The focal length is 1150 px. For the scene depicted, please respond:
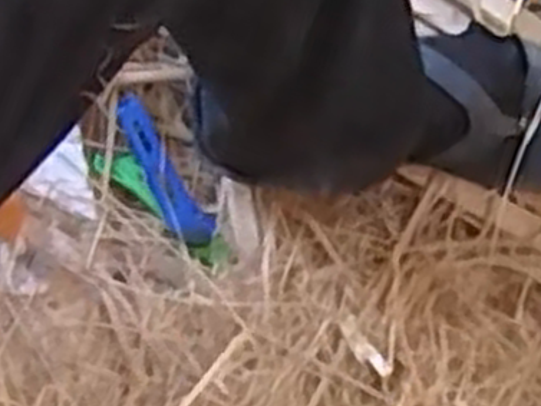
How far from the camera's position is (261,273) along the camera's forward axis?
872 millimetres

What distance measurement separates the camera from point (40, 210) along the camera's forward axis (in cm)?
90.4

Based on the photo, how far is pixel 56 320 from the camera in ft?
2.864

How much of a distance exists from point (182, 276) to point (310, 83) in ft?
0.659

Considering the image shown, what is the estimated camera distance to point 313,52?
74.3cm

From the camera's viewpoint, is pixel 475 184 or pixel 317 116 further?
pixel 475 184

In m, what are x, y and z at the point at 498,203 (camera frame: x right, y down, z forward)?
(0.175, 0.000, 0.905)

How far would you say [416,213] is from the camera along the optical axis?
0.897 meters

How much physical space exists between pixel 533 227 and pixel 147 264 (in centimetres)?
29.6

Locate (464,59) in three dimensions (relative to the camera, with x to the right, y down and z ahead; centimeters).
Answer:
(14.6, -10.9, 88.6)

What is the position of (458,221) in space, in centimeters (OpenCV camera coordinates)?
(14.3, 1.4, 89.8)

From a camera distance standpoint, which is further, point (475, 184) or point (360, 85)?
point (475, 184)

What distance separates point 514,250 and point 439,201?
2.61 inches

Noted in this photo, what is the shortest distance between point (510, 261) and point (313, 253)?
0.147 meters

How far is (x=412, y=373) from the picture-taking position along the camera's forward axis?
2.722 feet

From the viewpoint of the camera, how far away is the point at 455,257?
0.886 m

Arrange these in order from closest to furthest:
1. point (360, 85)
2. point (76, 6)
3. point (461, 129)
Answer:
point (76, 6)
point (360, 85)
point (461, 129)

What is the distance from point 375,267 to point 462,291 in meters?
0.067

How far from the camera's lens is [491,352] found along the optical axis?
0.854 meters

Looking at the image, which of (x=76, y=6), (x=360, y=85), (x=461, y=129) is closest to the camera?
(x=76, y=6)

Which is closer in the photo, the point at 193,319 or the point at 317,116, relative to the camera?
the point at 317,116

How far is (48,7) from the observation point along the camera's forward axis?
51.6 cm

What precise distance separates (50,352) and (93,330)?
0.119 ft
